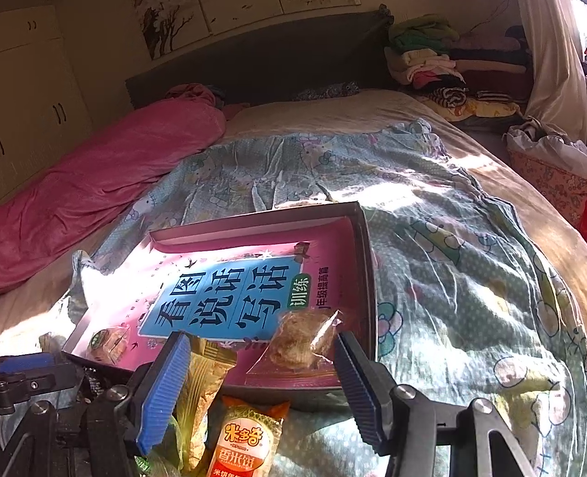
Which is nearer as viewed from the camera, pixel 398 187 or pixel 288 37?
pixel 398 187

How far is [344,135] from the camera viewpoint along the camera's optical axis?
0.615m

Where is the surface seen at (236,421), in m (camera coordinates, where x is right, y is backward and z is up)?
(-0.033, -0.147, -0.113)

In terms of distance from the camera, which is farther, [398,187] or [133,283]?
[398,187]

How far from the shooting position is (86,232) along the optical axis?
0.570 metres

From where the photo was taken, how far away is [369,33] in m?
1.496

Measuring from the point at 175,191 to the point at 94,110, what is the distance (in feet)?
8.509

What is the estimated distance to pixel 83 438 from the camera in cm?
4.8

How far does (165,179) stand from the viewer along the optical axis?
0.636m

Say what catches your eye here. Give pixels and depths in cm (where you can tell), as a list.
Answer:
- orange rice-cracker packet [239, 452]: 13.1 cm
- shallow dark box [366, 263]
- clear-wrapped brown cake [304, 339]
- yellow packet [202, 383]: 13.7 cm
- pink blanket roll [91, 198]: 58.6 cm
- round green-labelled snack [107, 344]: 21.2 cm

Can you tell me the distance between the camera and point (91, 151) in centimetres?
64.9

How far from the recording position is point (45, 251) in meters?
0.490

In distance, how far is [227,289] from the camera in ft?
0.931

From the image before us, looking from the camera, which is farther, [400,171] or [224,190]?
[224,190]

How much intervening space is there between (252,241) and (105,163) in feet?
1.987

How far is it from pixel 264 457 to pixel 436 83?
1.650m

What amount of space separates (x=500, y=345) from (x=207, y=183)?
1.921ft

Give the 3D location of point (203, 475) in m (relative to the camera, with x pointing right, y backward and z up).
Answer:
(-0.055, -0.132, -0.156)
